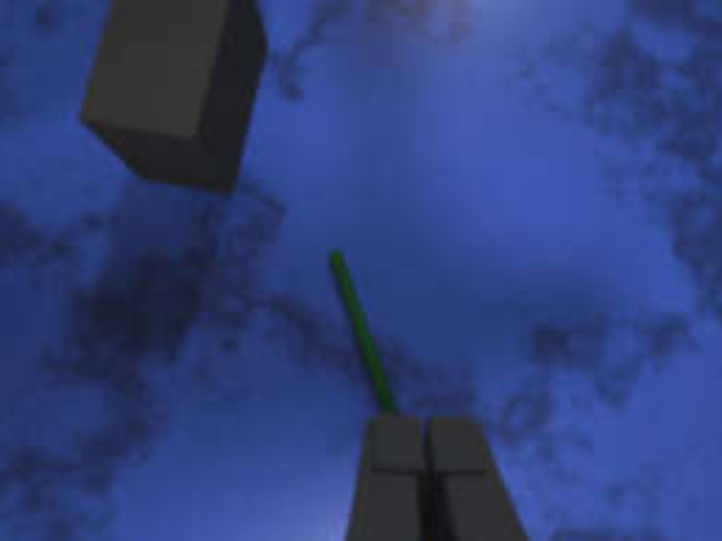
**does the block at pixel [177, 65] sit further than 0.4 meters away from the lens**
No.

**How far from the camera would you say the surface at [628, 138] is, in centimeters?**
21.8 centimeters.

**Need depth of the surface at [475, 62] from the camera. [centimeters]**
22.7 centimeters.

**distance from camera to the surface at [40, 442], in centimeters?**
19.3 centimeters.

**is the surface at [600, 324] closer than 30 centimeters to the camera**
Yes.

